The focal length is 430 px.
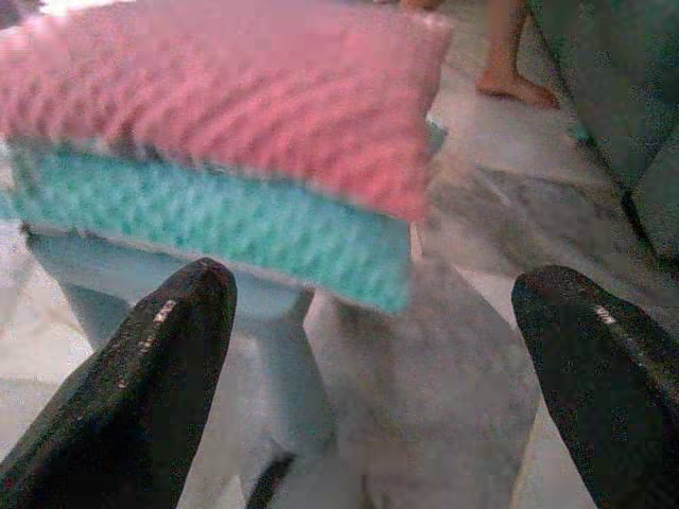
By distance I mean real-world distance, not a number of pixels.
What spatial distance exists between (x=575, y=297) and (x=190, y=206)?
277 mm

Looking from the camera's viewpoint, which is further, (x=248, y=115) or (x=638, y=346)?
(x=248, y=115)

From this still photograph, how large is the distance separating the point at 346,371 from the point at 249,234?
0.390 m

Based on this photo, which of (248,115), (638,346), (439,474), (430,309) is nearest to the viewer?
(638,346)

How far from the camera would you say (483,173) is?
893 mm

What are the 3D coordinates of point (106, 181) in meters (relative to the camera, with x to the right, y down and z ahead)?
(-0.179, -0.054, 0.326)

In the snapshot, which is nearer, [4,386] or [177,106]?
[177,106]

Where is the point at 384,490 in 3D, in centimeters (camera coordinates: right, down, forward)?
(5.1, 29.0, 53.1)

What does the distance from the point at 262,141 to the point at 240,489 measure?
466 mm

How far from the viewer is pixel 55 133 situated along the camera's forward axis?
0.299 metres

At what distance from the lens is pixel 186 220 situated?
12.22 inches

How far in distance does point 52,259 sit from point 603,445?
17.18 inches

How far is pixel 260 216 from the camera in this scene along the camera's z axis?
294 mm

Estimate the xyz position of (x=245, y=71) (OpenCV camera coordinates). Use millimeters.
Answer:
(-58, -110, 259)

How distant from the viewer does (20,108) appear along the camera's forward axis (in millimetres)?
296

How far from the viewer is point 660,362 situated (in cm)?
6.4

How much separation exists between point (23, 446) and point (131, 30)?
0.309 meters

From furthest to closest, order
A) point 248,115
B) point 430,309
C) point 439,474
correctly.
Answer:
point 430,309
point 439,474
point 248,115

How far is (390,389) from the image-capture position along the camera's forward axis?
0.615m

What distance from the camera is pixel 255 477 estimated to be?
1.789 ft

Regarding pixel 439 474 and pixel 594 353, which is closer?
pixel 594 353

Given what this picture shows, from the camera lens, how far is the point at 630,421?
6.5 cm

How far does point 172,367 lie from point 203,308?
0.050ft
